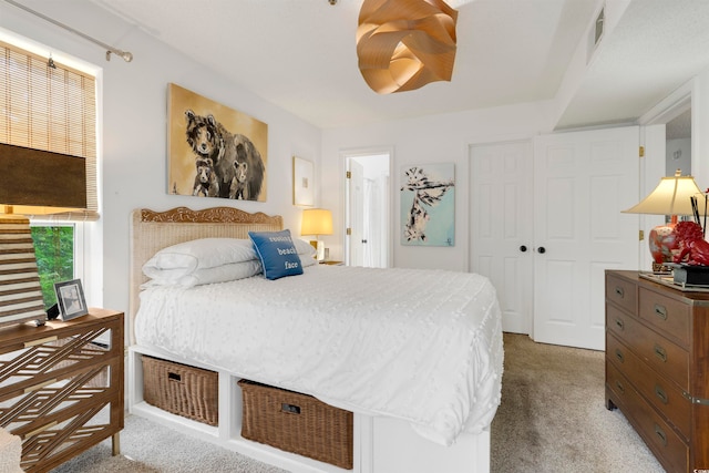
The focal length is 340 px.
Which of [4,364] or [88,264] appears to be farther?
[88,264]

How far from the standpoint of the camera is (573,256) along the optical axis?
3.44 metres

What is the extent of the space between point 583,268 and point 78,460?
13.5 ft

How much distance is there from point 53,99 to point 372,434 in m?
2.43

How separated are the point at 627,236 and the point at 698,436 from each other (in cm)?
237

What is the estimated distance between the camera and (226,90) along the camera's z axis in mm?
3062

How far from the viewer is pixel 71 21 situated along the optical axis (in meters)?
1.95

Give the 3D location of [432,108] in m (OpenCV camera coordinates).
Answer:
(0.88, -1.44, 3.82)

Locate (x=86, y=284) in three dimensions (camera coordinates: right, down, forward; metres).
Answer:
(-1.68, 0.30, 2.14)

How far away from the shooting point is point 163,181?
2496 millimetres

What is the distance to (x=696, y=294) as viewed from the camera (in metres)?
1.44

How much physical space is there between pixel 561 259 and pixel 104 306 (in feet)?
12.9

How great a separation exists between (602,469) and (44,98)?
11.3 feet

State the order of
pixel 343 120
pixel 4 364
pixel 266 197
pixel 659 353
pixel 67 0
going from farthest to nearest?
pixel 343 120
pixel 266 197
pixel 67 0
pixel 659 353
pixel 4 364

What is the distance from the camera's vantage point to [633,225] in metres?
3.23

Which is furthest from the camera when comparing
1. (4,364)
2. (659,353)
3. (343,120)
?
(343,120)

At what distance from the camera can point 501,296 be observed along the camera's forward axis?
12.9 feet

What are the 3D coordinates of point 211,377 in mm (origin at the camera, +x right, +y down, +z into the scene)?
(-784, 769, 1864)

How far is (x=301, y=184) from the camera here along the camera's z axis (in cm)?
420

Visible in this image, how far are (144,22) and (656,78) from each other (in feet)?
11.3

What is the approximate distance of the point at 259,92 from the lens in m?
3.40

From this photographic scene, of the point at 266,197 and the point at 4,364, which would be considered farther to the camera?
the point at 266,197

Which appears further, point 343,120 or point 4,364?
point 343,120
